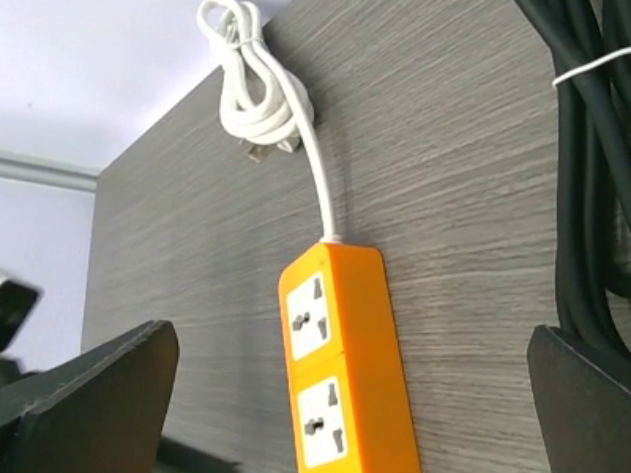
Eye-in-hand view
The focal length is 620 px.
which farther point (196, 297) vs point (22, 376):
Point (196, 297)
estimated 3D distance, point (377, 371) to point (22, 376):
163 mm
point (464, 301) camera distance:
246 mm
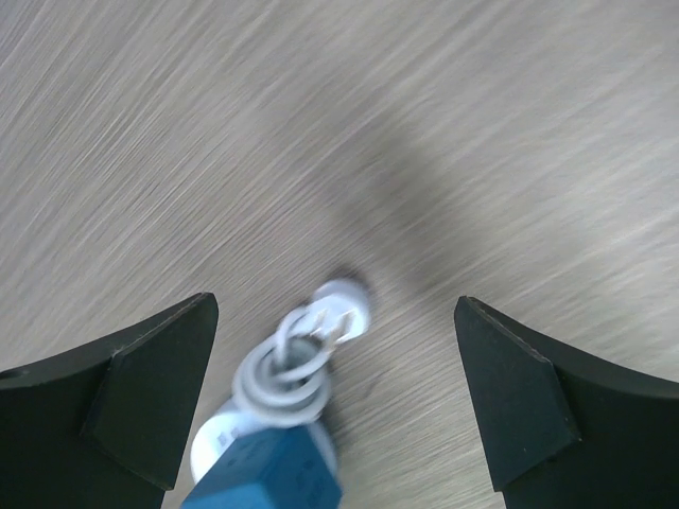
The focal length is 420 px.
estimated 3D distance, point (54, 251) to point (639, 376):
388 mm
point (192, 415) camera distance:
128 mm
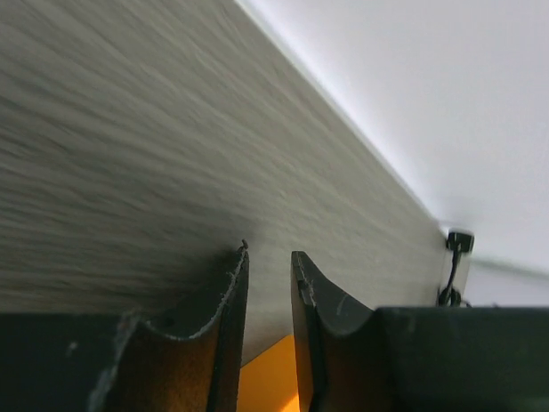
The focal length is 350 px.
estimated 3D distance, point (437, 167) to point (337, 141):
133 mm
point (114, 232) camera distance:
102 mm
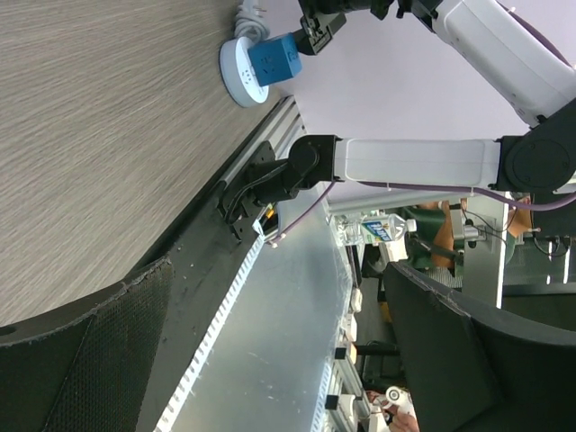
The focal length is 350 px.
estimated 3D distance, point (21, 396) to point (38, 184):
253 mm
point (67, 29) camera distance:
303 mm
